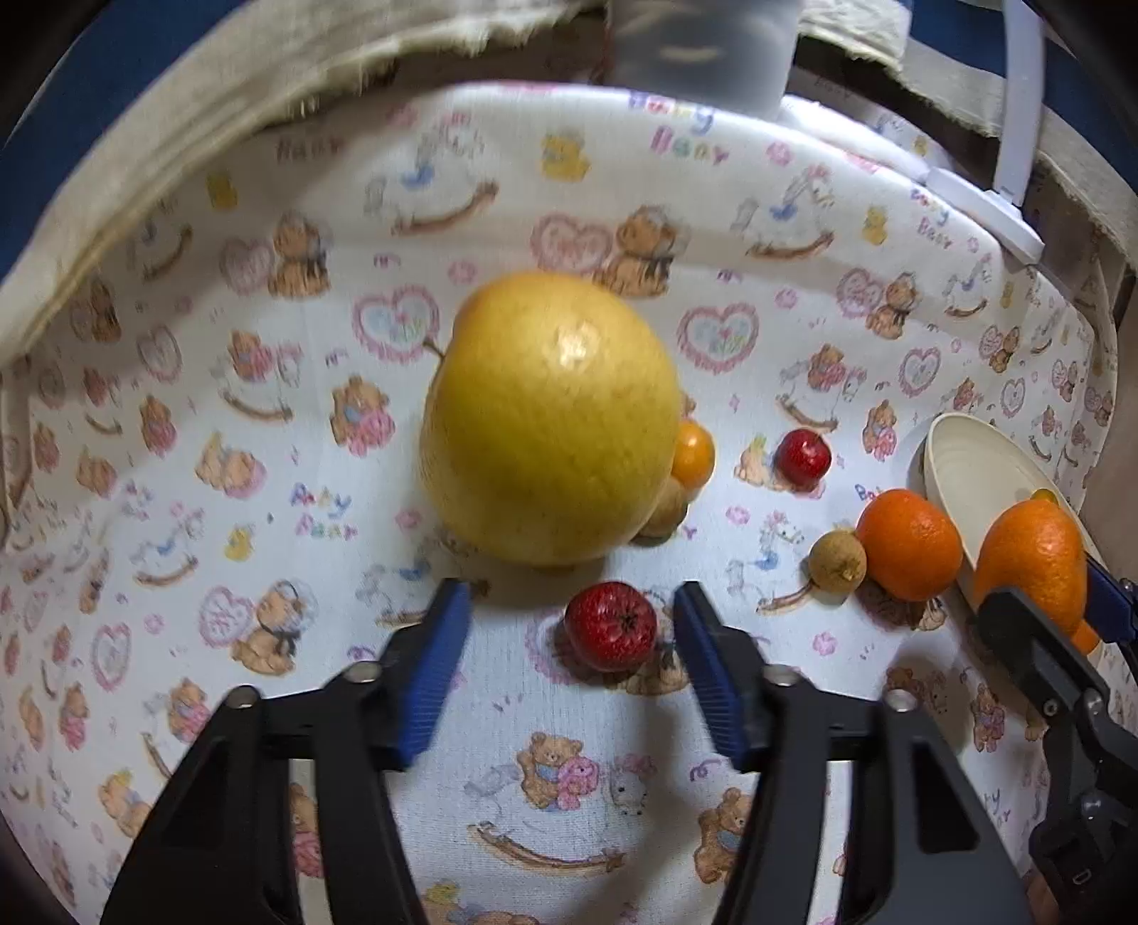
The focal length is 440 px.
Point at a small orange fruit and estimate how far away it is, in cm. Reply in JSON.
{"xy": [694, 452], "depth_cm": 16.4}
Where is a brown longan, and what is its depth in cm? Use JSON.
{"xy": [838, 563], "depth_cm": 13.4}
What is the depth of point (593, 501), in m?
0.11
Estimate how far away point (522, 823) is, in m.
0.09
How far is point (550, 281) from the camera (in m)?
0.11
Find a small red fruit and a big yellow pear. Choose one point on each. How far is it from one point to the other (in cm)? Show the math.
Small red fruit: pixel (610, 627), depth ≈ 11.6 cm
Big yellow pear: pixel (552, 420), depth ≈ 9.7 cm
Difference in the image plane ≈ 5.6 cm
Depth difference = 11.6 - 9.7 = 1.9 cm
Distance = √(difference in the image plane² + depth difference²) = √(5.6² + 1.9²) = 5.9 cm
